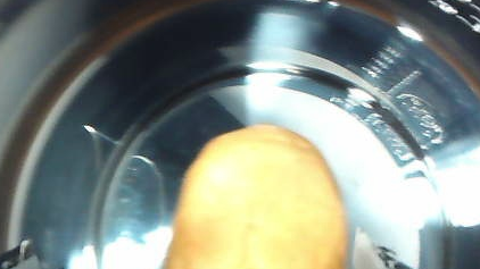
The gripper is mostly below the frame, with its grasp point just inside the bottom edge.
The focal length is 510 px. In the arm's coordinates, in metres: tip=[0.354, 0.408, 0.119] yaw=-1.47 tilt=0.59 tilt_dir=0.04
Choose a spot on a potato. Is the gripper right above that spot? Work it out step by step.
Potato: pixel (248, 267)
Going straight down, the gripper lands at: (199, 256)
Gap right in the image ≈ 0.012 m
Gap up in the image ≈ -0.002 m
Image right, in the arm's axes = (cos(yaw), sin(yaw)) = (cos(-1.47), sin(-1.47)) = (0.101, -0.995)
Image up, in the arm's axes = (-sin(yaw), cos(yaw)) = (0.995, 0.101)
Move = gap right * image right + gap up * image up = 0.012 * (0.101, -0.995) + (-0.002) * (0.995, 0.101) = (-0.001, -0.012) m
New position = tip + move = (0.354, 0.408) + (-0.001, -0.012) = (0.353, 0.396) m
Length of the move = sqrt((-0.001)^2 + (-0.012)^2) = 0.012 m
Lined up (within 0.02 m)? 0.012 < 0.02, so yes
